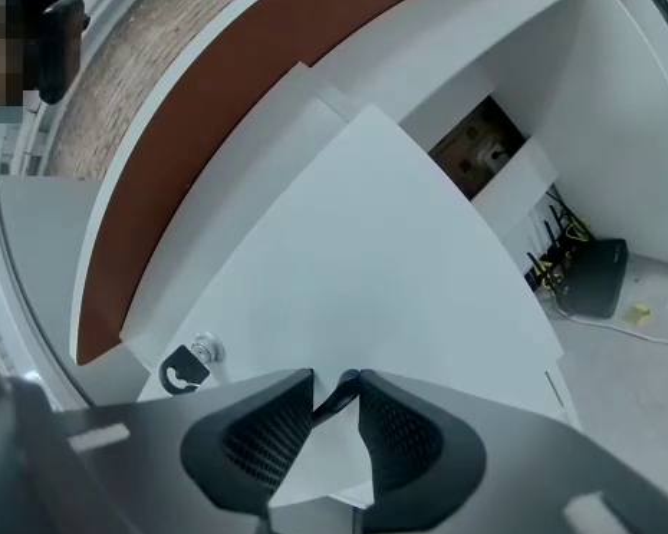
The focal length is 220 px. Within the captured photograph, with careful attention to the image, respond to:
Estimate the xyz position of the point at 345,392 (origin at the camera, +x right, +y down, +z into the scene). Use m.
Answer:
(0.006, 0.064, 0.102)

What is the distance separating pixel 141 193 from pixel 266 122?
8.9 centimetres

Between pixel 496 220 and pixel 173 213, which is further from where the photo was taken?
pixel 496 220

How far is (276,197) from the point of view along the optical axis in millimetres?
134

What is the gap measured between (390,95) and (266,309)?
0.158m

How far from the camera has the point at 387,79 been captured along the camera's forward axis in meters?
0.118

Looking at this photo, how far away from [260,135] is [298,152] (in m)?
0.028

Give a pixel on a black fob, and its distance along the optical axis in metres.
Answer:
(181, 369), 0.116 metres

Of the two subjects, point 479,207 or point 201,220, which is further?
point 479,207

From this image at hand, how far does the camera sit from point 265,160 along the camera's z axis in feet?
0.422

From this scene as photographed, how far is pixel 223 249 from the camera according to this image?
0.145 meters

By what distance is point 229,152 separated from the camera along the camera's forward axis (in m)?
0.128

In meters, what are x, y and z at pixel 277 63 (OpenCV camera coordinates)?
(-0.035, -0.124, 0.102)

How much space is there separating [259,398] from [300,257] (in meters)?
0.070

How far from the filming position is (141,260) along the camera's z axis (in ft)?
0.475

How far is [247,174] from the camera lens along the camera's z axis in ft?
0.431

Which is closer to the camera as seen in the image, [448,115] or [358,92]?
[358,92]

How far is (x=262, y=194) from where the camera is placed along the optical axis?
134 millimetres
